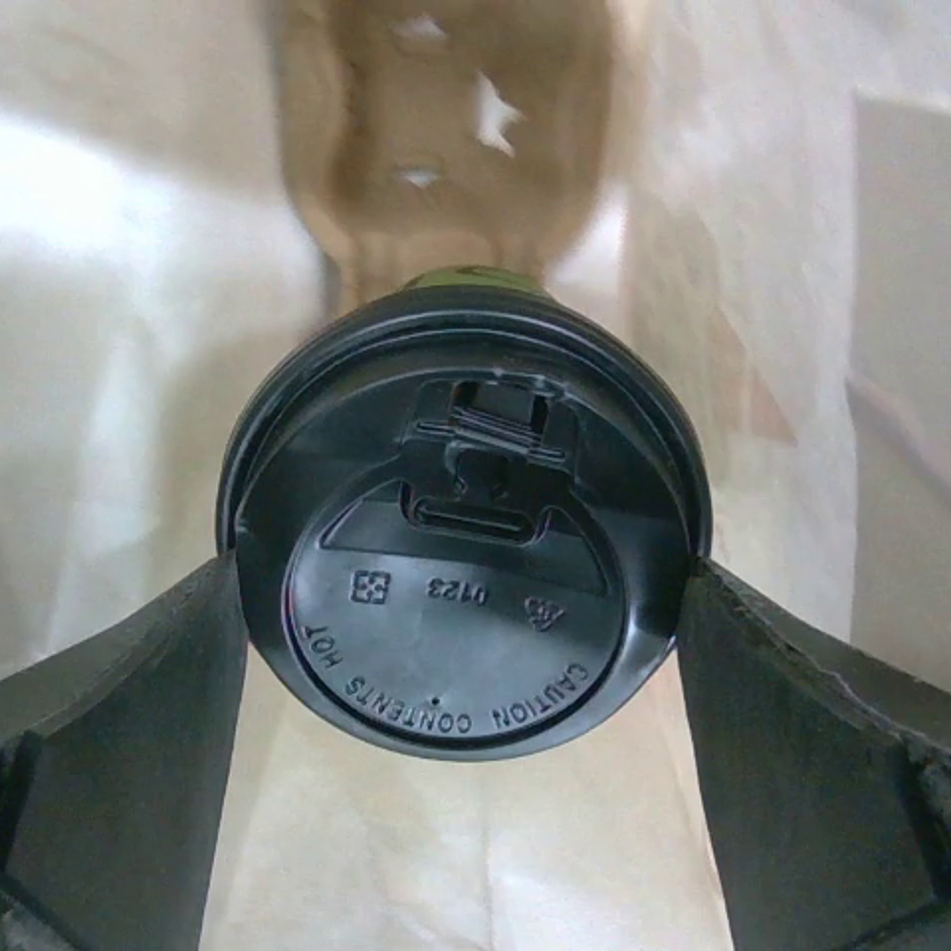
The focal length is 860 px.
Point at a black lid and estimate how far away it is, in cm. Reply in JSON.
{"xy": [462, 514], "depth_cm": 13.8}
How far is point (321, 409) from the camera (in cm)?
13.1
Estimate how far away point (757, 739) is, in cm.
10.4
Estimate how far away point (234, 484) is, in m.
0.142
